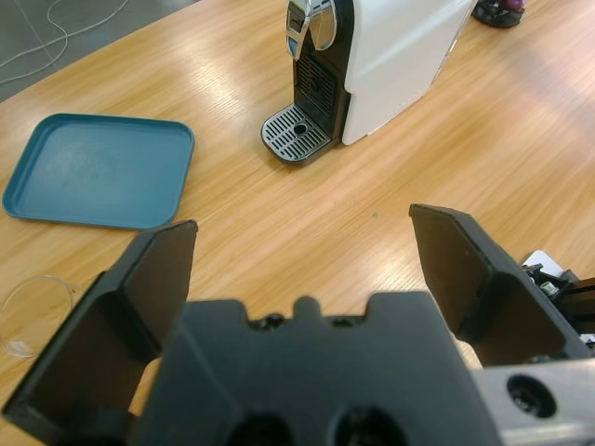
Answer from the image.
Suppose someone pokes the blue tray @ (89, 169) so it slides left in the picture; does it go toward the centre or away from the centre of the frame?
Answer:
Away from the centre.
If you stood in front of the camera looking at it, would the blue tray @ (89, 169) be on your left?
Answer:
No.
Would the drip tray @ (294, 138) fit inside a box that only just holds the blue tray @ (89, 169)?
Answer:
Yes.
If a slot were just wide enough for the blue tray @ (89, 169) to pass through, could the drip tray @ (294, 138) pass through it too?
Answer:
Yes.
